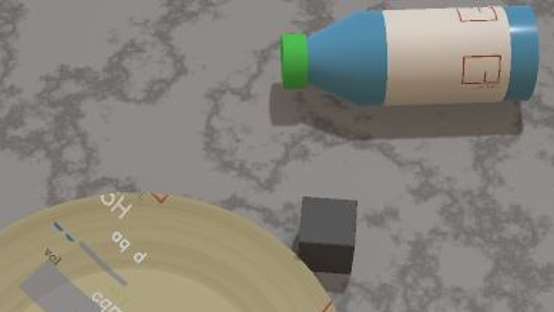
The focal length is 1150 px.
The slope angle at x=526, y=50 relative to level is 38°.
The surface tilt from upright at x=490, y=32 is 76°.
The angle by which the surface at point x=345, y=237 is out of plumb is 89°.
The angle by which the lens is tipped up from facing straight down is 37°.
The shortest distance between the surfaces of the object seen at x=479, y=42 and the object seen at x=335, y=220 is 0.071 m.
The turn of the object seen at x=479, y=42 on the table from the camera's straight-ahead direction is 86°.
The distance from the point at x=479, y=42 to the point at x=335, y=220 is 0.129 m.
